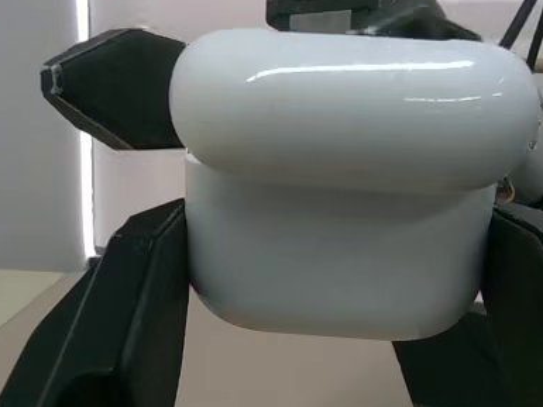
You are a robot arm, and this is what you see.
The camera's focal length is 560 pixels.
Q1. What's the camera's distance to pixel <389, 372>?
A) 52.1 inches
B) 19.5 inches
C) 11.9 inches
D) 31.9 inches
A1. B)

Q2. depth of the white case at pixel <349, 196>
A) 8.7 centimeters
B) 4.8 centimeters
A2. A)

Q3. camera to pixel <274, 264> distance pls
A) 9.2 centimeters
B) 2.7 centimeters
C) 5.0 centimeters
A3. A)

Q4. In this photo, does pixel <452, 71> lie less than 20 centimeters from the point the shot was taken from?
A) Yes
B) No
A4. A)

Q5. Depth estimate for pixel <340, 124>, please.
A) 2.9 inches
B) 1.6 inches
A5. A)

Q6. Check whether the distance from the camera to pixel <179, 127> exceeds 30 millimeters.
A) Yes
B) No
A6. A)

